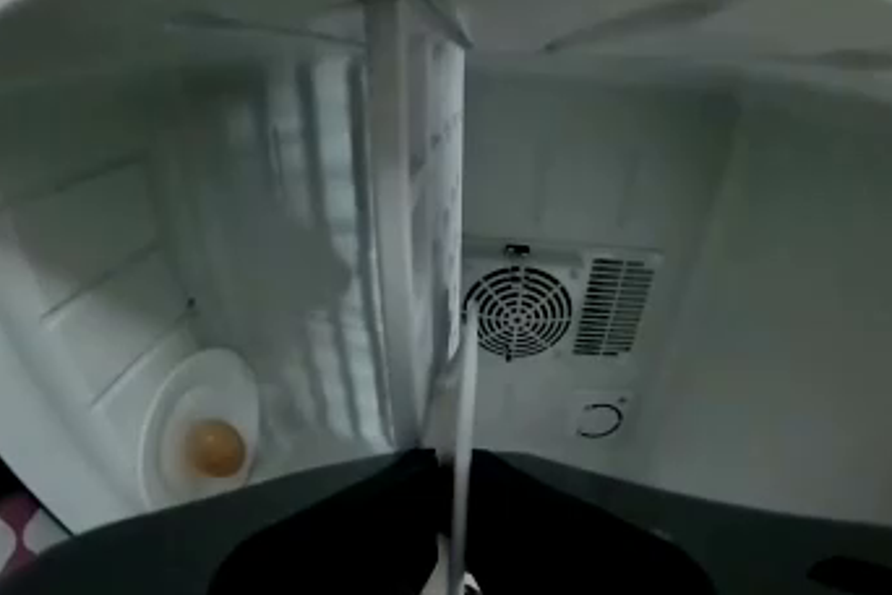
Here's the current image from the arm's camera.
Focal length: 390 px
Query: Find the true width of the back-wall fan at x=520, y=311.
Result: 68 millimetres.
Query: What's the camera's distance to the back-wall fan at x=520, y=311?
Result: 278 millimetres.
